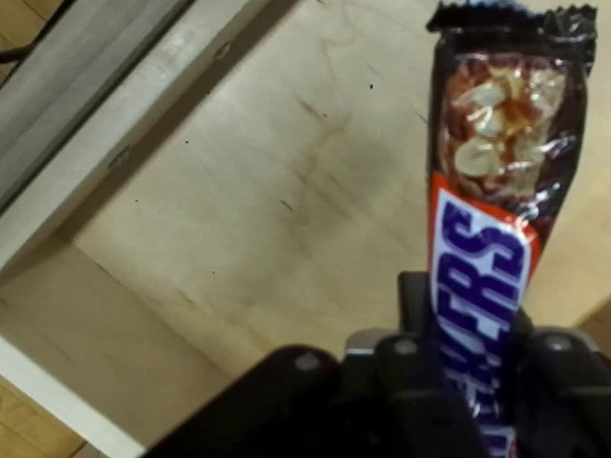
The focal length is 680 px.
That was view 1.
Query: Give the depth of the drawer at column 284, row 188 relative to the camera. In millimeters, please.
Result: About 322 mm.
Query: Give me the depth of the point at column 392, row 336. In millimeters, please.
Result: About 130 mm.
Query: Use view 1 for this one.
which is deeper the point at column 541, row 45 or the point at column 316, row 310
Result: The point at column 316, row 310.
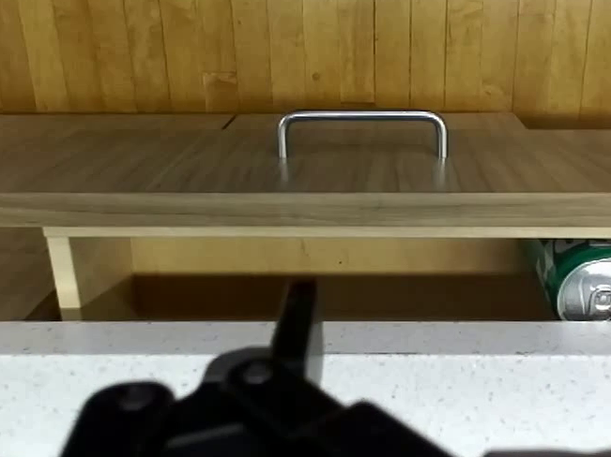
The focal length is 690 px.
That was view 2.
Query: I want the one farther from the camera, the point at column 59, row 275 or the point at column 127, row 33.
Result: The point at column 127, row 33.
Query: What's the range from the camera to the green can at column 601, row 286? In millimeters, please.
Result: About 382 mm.
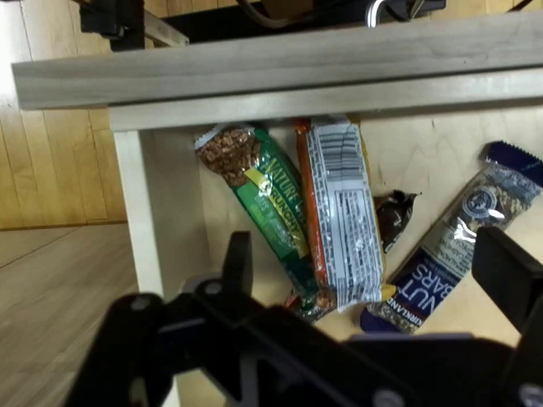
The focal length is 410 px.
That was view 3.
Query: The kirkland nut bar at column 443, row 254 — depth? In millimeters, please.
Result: About 278 mm.
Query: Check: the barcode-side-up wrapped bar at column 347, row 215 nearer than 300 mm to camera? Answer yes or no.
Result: Yes.
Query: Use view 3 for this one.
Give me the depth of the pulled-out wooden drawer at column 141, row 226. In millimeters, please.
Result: About 216 mm.
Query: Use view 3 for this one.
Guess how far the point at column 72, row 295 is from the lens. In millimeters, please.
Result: About 592 mm.
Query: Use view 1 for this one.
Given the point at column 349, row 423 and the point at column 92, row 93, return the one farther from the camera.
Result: The point at column 92, row 93.
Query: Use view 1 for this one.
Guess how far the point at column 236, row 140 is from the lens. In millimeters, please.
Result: About 317 mm.
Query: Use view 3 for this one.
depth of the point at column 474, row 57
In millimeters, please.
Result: About 179 mm.
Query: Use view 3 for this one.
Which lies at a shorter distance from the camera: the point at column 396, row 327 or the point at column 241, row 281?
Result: The point at column 241, row 281.
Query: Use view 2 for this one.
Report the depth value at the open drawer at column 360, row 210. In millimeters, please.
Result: About 379 mm.
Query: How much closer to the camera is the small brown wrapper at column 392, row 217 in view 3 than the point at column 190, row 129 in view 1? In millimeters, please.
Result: 46 mm.
